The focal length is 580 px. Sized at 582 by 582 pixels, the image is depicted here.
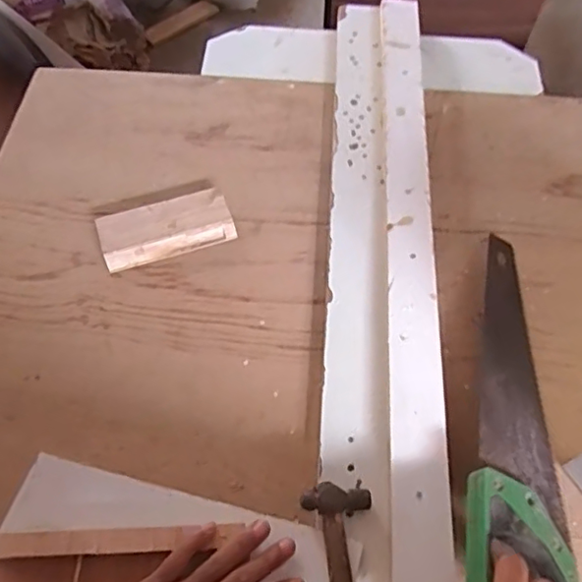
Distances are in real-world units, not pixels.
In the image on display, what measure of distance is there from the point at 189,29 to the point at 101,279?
154.9 centimetres

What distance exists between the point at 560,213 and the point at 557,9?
1.559 metres

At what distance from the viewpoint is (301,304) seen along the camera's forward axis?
0.666 m

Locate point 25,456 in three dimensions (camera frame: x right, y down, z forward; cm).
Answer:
(-26.1, 16.2, 57.3)

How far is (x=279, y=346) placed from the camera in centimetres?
64.1

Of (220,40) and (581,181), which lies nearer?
(581,181)

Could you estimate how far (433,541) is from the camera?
0.511 m

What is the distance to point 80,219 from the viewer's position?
0.712m

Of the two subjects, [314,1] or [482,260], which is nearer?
[482,260]

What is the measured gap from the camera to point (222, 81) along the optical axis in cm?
84.3

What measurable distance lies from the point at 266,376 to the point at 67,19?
1458mm

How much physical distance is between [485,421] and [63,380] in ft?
1.403

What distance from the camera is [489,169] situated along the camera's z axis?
0.763 metres

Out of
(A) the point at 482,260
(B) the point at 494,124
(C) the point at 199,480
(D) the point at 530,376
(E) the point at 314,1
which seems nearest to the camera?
(C) the point at 199,480

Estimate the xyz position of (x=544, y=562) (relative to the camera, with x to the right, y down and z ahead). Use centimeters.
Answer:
(21.6, 23.2, 49.9)

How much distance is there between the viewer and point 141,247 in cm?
68.5

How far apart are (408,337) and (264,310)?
6.43 inches

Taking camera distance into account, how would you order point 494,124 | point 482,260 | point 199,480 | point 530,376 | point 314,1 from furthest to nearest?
point 314,1 → point 494,124 → point 482,260 → point 530,376 → point 199,480

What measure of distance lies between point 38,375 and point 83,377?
47mm

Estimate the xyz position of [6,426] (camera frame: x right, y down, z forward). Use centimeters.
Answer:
(-28.6, 13.6, 58.7)

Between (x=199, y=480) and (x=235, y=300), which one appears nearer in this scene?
(x=199, y=480)

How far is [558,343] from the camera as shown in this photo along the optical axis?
64.7cm

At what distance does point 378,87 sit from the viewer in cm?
80.8
